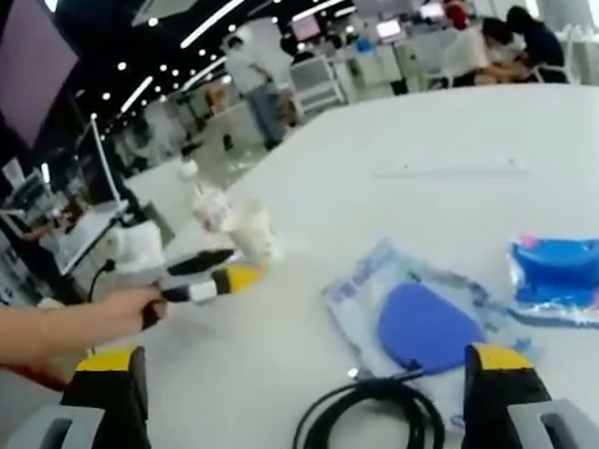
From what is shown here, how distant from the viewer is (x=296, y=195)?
571 mm

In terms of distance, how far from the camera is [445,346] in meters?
0.194

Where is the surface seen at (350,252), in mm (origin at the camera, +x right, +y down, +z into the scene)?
(67, 36, 362)

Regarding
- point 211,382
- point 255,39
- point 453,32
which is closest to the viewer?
point 211,382

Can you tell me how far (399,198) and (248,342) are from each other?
0.300 m

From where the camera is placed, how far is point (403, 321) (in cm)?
23.4

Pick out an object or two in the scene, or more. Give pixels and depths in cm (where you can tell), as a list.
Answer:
- blue pouch [427, 321]: 22.2 cm
- white table [456, 154]: 44.7 cm
- smaller blue packet [566, 277]

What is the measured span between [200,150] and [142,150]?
46.38 inches

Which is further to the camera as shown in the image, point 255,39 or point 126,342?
point 255,39

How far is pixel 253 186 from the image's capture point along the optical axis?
724 millimetres

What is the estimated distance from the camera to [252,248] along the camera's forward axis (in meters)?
0.392

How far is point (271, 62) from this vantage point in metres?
3.246

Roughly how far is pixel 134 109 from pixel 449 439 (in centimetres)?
586.5

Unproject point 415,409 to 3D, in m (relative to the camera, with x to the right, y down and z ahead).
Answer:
(0.083, 0.134, 0.158)

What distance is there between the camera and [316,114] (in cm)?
275.8

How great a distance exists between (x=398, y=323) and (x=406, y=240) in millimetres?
132

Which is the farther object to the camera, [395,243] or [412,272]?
[395,243]

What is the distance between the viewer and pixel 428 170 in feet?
1.450
